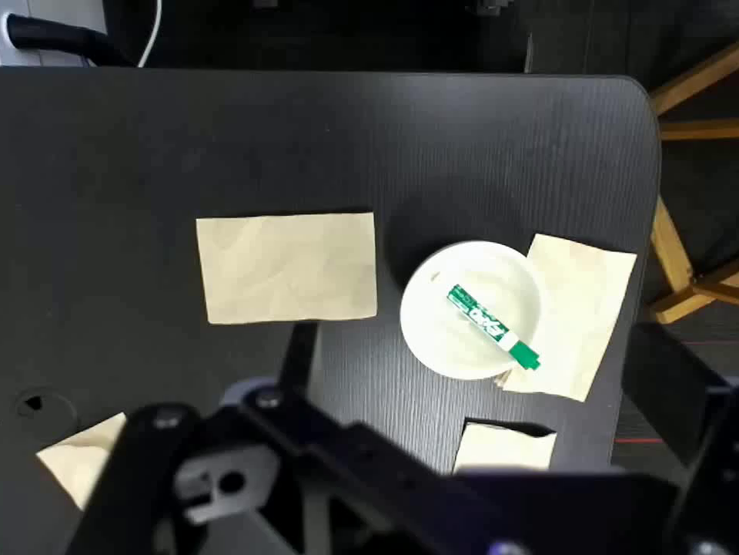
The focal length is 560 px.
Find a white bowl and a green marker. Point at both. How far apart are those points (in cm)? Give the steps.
White bowl: at (485, 264), depth ~ 52.8 cm
Green marker: at (505, 338), depth ~ 52.6 cm
Gap in the image plane ~ 7.1 cm
Depth gap = 52.8 - 52.6 = 0.2 cm
Total distance = sqrt(gap in the image plane**2 + depth gap**2) = sqrt(7.1**2 + 0.2**2) = 7.1 cm
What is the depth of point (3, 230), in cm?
51.5
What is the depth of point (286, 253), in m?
0.53
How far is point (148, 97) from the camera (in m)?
0.48
